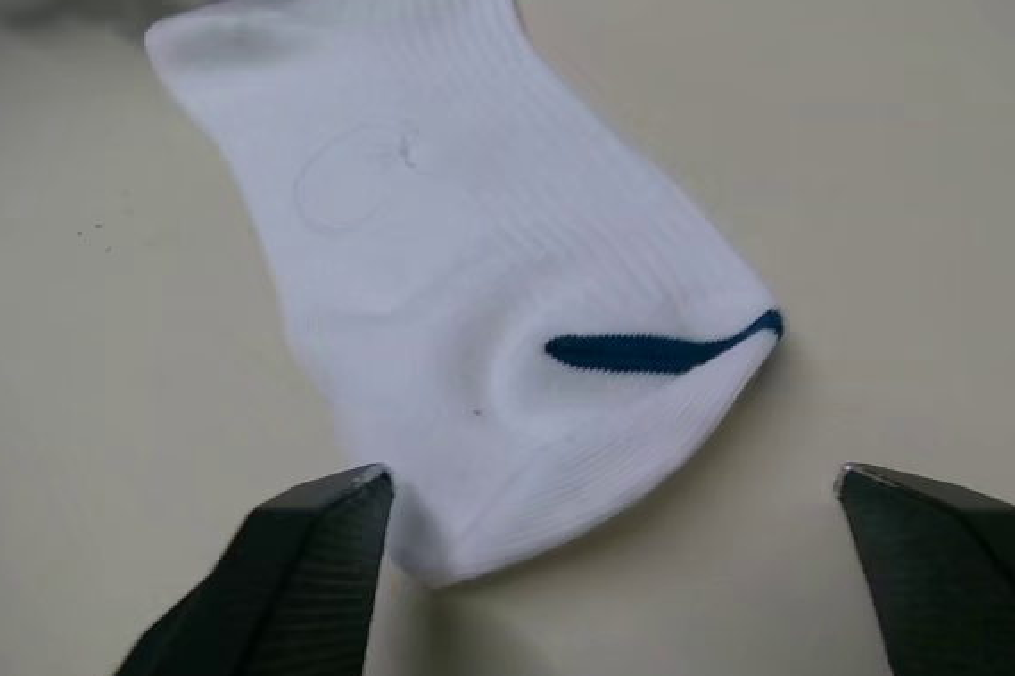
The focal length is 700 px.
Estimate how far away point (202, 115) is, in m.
0.180
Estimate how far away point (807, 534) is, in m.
0.102
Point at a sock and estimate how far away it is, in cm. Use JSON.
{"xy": [523, 327], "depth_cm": 12.2}
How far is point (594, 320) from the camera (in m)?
0.120
